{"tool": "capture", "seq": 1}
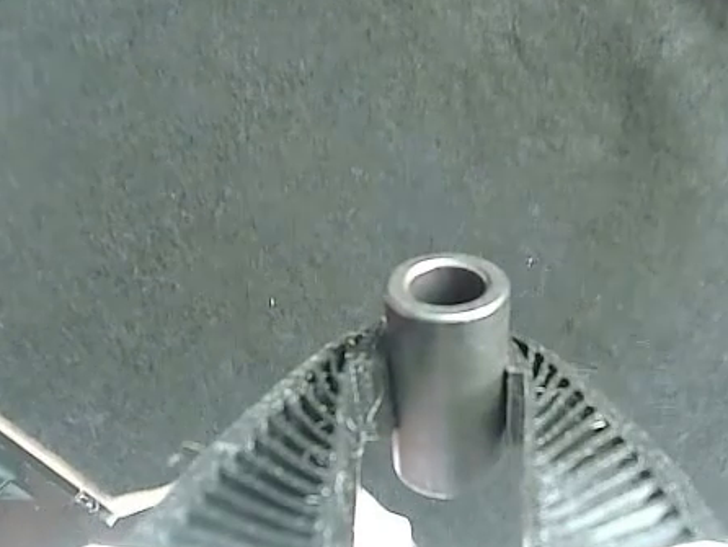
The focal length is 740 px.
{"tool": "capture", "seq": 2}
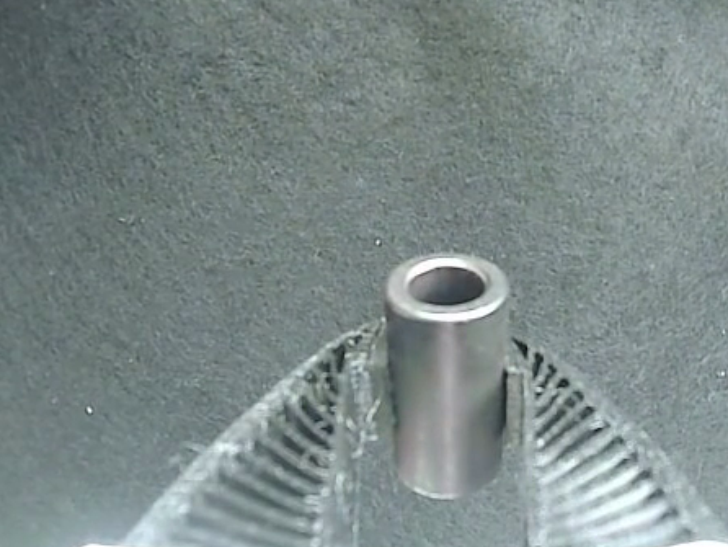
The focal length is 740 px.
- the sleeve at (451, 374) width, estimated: 0.02 m
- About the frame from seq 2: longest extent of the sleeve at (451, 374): 0.04 m
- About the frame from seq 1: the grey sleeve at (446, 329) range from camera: 0.11 m
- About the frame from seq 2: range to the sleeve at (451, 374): 0.11 m
